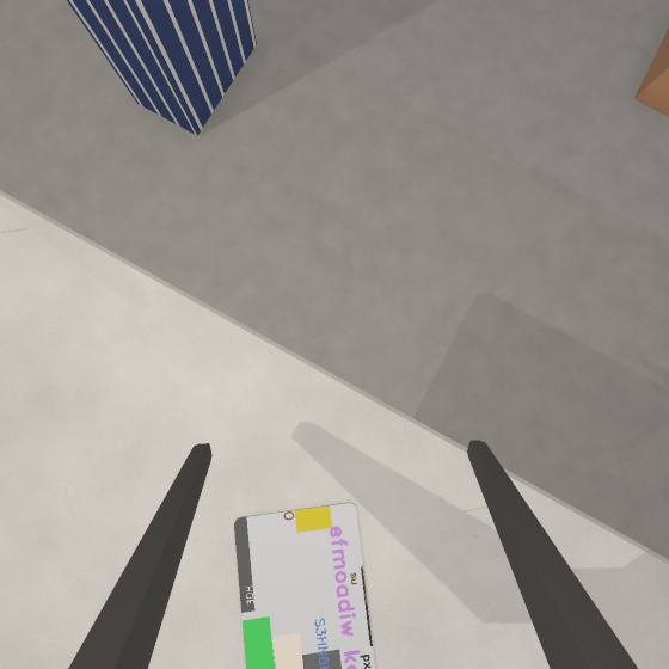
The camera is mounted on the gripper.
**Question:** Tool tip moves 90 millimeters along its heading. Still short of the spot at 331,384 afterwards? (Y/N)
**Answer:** N

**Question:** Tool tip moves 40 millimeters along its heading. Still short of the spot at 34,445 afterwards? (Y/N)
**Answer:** N

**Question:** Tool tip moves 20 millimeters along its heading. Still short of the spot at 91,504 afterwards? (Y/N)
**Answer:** N

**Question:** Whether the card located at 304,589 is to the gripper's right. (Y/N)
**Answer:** N

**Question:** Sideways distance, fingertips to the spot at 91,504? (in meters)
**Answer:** 0.108 left

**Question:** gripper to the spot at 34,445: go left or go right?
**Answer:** left

